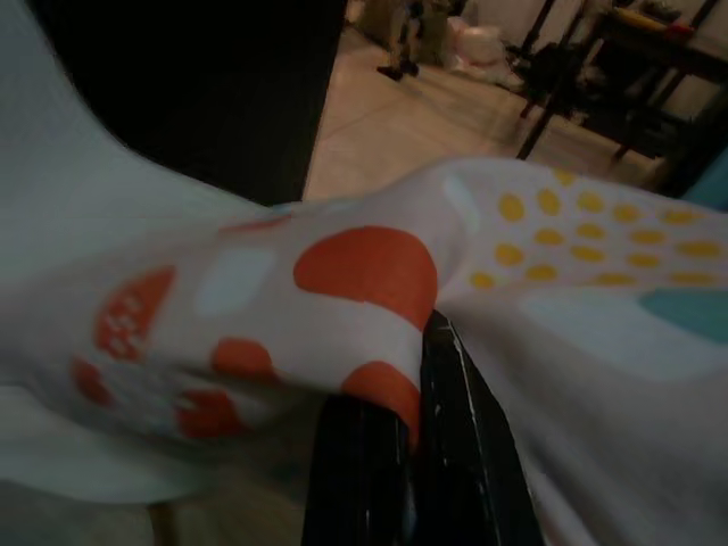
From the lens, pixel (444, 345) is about 3.1 in away.
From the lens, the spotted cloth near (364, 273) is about 3.3 in away.
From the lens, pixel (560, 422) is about 3.4 in away.
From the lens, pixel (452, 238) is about 4.7 in away.
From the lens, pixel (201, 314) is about 4.0 in away.
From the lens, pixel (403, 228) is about 3.8 in away.
